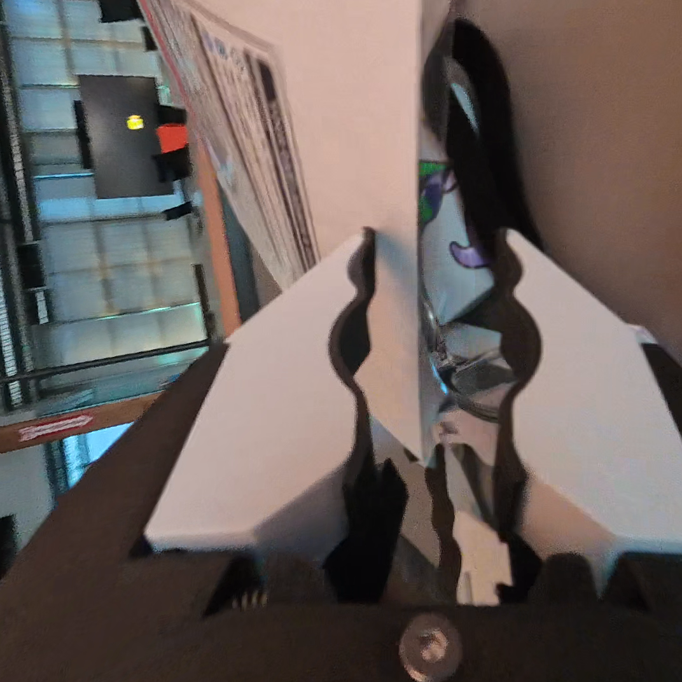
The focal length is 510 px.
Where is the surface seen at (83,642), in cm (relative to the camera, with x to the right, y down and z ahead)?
(-2.5, 3.0, 6.3)

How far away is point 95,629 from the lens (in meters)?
0.063

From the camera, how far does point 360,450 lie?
0.249 ft

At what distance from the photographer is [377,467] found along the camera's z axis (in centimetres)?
39.7

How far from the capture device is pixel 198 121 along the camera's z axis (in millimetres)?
220

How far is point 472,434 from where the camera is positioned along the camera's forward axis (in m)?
0.210

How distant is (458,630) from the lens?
52 mm

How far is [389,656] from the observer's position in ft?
0.170

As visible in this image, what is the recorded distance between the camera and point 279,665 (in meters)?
0.053

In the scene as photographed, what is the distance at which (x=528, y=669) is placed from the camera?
0.048 m
